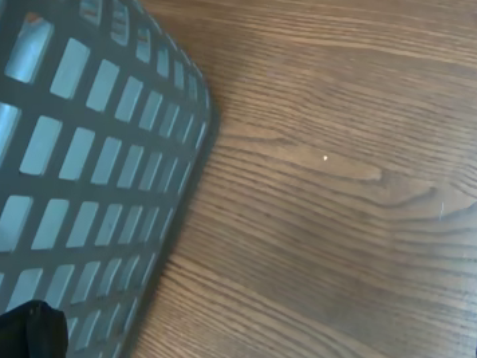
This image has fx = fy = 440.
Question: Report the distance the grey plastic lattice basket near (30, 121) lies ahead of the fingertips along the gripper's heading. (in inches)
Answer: approximately 3.9 in

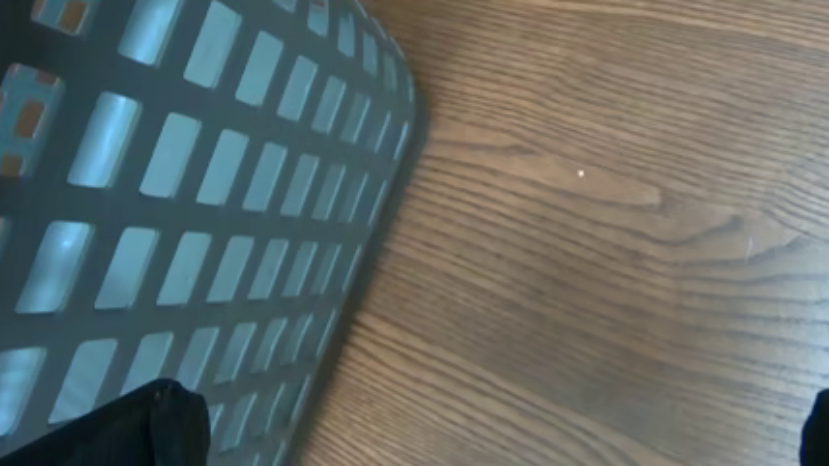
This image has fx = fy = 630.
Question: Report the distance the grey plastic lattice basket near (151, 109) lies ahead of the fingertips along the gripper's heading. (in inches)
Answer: approximately 3.9 in

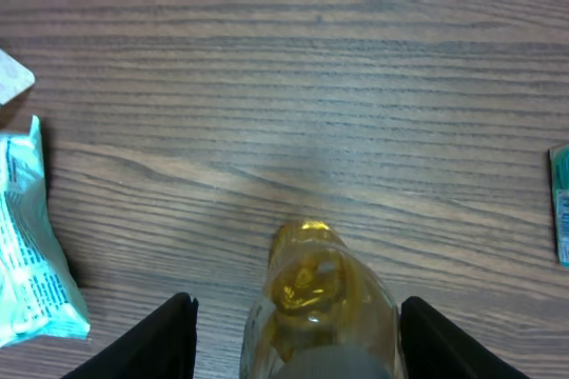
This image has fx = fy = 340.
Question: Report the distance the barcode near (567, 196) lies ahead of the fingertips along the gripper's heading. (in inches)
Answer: approximately 4.5 in

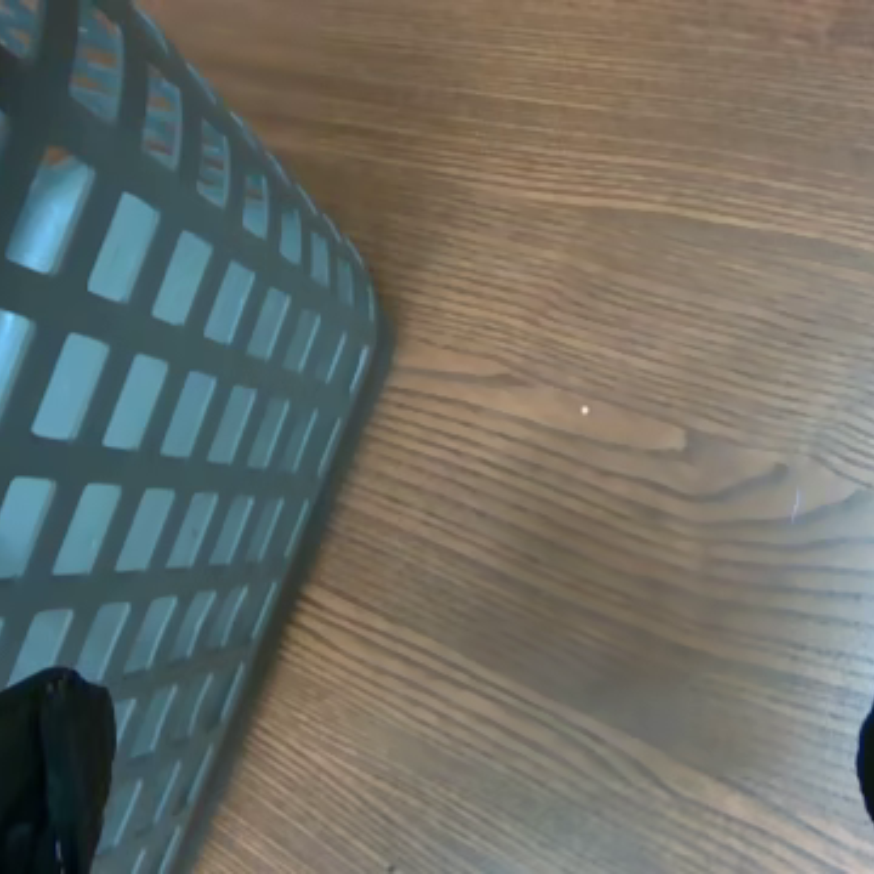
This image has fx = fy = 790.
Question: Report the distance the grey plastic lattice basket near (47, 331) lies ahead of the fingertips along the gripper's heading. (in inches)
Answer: approximately 3.9 in

